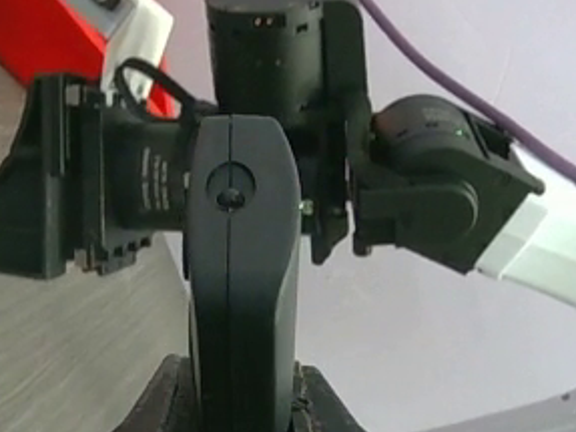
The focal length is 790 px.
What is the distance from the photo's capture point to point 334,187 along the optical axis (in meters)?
0.386

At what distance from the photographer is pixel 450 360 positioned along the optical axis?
830 mm

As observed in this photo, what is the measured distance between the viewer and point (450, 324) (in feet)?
2.705

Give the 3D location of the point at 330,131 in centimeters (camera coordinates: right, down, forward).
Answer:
(1.9, -3.9, 37.3)

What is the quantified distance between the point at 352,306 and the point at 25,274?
0.485 meters

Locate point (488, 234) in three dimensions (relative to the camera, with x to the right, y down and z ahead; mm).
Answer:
(96, 9, 382)

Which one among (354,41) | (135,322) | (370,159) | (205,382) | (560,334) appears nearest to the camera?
(205,382)

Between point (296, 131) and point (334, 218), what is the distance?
0.053 m

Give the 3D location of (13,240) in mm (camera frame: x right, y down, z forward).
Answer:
(-140, 12, 396)

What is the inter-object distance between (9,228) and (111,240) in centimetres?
5.4

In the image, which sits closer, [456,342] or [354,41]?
[354,41]

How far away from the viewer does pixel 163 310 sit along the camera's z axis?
713 mm

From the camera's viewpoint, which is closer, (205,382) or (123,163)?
(205,382)

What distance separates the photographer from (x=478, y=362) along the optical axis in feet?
2.712

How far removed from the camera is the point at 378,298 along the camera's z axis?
829mm

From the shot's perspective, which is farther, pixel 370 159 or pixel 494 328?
pixel 494 328

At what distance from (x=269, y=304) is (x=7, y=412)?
15.31 inches

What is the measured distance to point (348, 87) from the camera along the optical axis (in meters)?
0.363

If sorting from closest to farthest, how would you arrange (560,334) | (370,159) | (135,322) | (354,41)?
(354,41), (370,159), (135,322), (560,334)

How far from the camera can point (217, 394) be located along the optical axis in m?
0.100

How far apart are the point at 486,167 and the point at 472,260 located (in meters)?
0.048

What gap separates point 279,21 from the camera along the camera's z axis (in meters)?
0.335

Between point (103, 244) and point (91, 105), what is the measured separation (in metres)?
0.067
